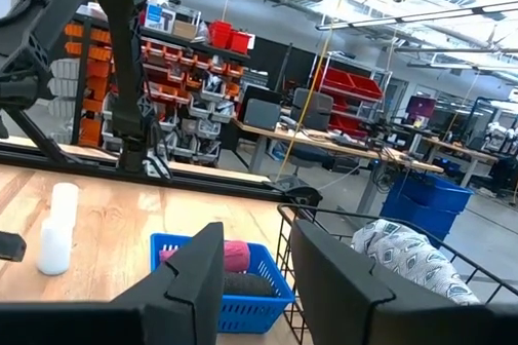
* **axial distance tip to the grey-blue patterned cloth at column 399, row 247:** 9.3 in.
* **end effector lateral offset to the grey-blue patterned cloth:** Right 7.5 in.
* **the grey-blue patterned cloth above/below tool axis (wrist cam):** Down 6.2 in.
